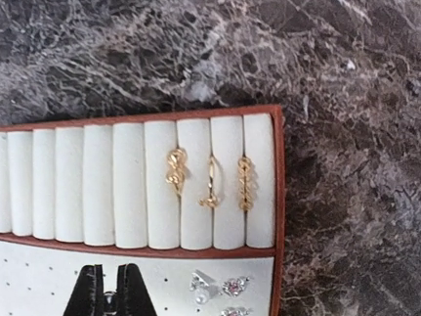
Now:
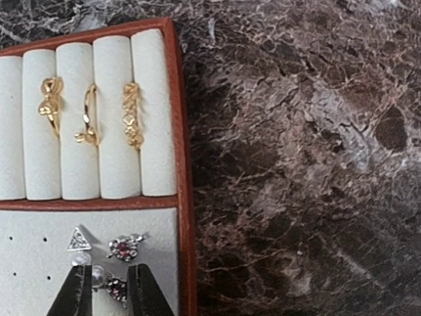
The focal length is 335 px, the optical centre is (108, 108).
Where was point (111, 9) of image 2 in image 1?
[220, 78]
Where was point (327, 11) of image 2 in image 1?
[397, 93]
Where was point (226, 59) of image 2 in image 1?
[315, 133]
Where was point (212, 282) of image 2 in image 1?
[287, 307]
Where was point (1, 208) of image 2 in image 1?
[126, 255]
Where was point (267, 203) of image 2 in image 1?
[334, 249]
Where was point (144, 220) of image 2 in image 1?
[249, 266]
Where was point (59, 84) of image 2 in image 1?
[183, 156]
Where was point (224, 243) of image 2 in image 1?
[299, 278]
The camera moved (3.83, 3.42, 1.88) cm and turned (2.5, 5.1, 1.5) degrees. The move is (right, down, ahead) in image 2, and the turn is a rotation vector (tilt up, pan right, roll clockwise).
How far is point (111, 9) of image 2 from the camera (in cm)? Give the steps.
Match in image 1: (220, 78)
Lens distortion: too large to triangulate
Estimated depth ≈ 14.2 cm
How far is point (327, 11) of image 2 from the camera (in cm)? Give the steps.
Match in image 1: (397, 93)
Lens distortion: too large to triangulate
Estimated depth ≈ 11.2 cm
